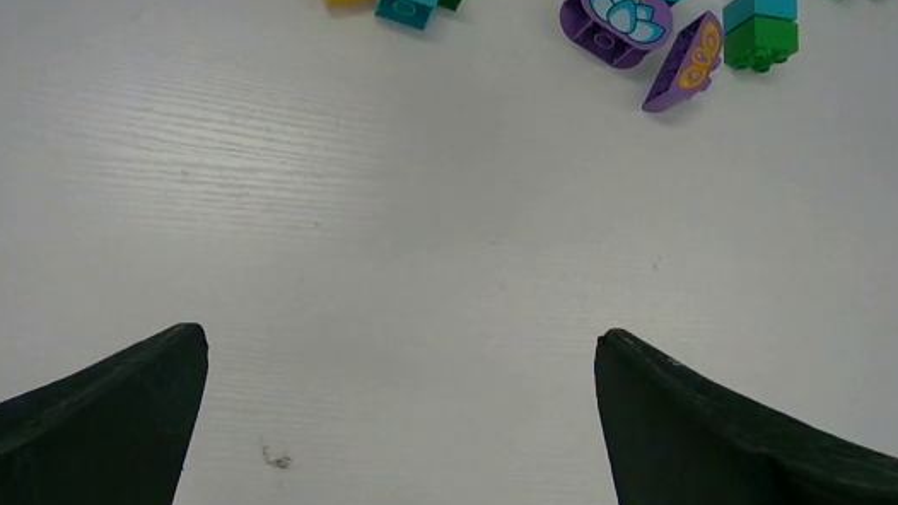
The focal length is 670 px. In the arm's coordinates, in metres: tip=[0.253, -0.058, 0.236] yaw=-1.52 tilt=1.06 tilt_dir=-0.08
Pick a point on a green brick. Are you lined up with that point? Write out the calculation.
Green brick: at (758, 45)
Where the gripper would land if lowered vertically: (316, 358)
Offset right in the image ~ 0.262 m
Offset up in the image ~ 0.196 m
Image right, in the arm's axes = (cos(yaw), sin(yaw)) = (cos(-1.52), sin(-1.52)) = (0.051, -0.999)
Image up, in the arm's axes = (-sin(yaw), cos(yaw)) = (0.999, 0.051)
Move = offset right * image right + offset up * image up = 0.262 * (0.051, -0.999) + 0.196 * (0.999, 0.051) = (0.209, -0.252) m
New position = tip + move = (0.253, -0.058) + (0.209, -0.252) = (0.462, -0.310) m
Distance to move = sqrt(0.209**2 + (-0.252)**2) = 0.327 m
Lined up (within 0.02 m)? 0.327 >= 0.02, so no
